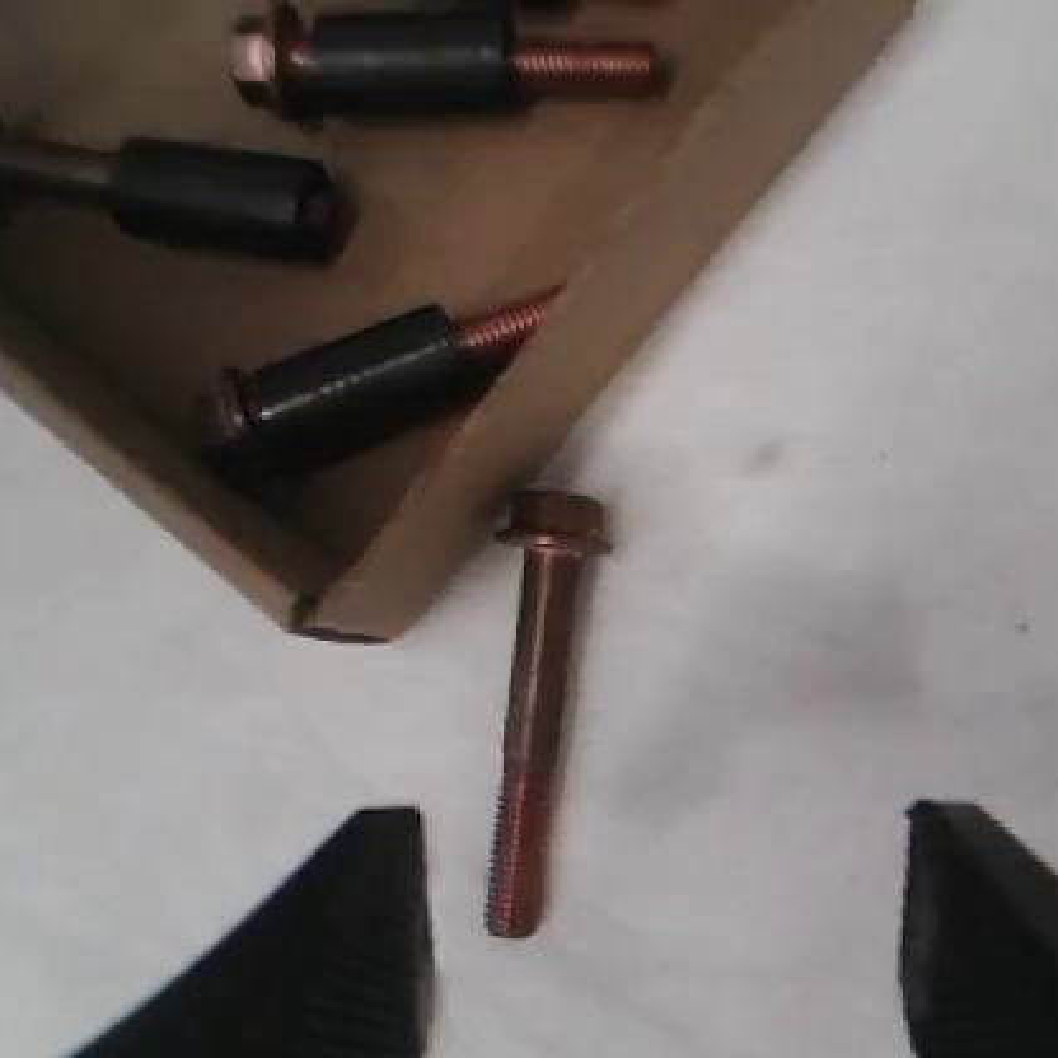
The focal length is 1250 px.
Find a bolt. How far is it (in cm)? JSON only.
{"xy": [535, 728], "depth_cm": 21.5}
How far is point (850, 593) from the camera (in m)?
0.221
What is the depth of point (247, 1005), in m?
0.082
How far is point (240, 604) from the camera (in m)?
0.226
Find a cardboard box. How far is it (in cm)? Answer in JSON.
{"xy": [471, 481], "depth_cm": 20.0}
